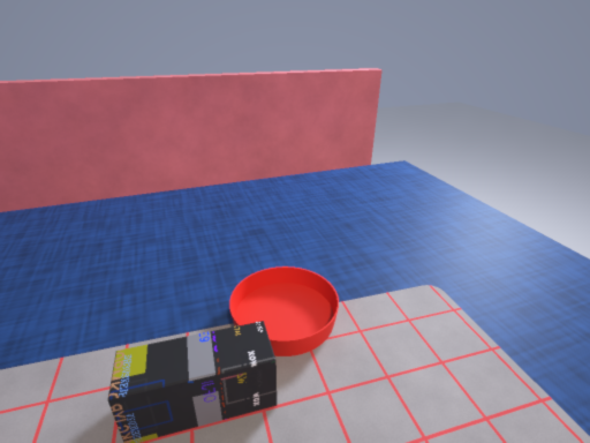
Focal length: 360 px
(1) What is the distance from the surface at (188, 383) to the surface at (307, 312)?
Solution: about 11 centimetres
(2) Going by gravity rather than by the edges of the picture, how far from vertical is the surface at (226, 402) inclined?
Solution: about 0°
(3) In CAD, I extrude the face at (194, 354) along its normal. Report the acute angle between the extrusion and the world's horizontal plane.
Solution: about 90°
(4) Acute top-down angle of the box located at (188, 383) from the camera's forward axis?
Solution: about 73°
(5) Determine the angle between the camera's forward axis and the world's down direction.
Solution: about 61°
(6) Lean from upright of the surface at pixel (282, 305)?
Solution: about 90°
